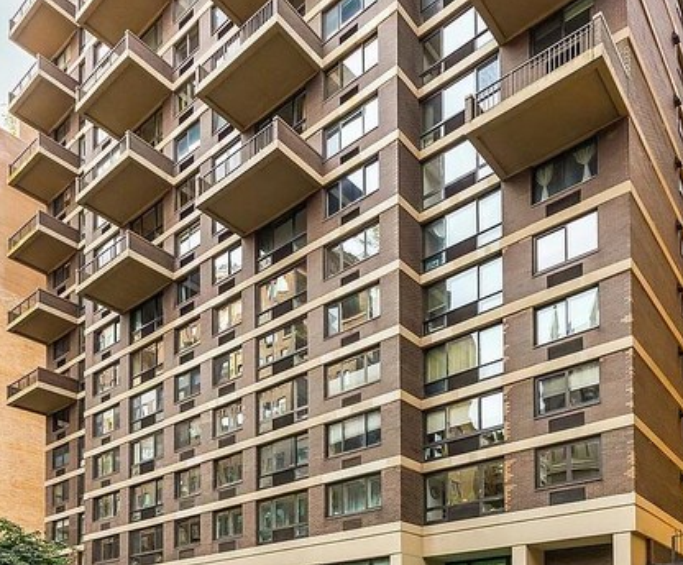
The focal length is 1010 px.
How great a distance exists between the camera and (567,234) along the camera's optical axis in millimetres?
32051

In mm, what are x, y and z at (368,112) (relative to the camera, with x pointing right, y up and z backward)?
(999, 6267, -37387)

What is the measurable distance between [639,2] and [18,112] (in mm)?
40232

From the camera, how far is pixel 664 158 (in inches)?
1415

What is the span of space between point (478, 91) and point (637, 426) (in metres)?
13.0

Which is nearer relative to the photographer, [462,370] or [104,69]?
[462,370]

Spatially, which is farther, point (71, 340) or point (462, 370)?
point (71, 340)

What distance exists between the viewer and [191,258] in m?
46.3

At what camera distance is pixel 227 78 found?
40.8 m

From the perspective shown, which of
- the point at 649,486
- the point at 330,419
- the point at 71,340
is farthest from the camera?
the point at 71,340

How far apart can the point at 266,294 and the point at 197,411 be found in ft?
21.7

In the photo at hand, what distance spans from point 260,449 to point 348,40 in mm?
16319

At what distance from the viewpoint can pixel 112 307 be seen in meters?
50.6

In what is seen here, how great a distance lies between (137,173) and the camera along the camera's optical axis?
47707 millimetres

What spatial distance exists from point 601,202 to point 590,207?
46 centimetres

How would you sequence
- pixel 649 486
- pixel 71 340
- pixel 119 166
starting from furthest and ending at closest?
pixel 71 340
pixel 119 166
pixel 649 486

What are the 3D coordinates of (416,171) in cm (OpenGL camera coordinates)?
(270, 401, -3659)

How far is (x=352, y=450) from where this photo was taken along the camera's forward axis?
3556 centimetres

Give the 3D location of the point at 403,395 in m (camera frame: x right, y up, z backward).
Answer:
(2.09, -3.82, -34.05)

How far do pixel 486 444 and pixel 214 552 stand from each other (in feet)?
47.9

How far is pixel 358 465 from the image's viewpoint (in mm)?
35010

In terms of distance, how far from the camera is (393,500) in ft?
110

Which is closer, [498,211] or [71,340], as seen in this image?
[498,211]
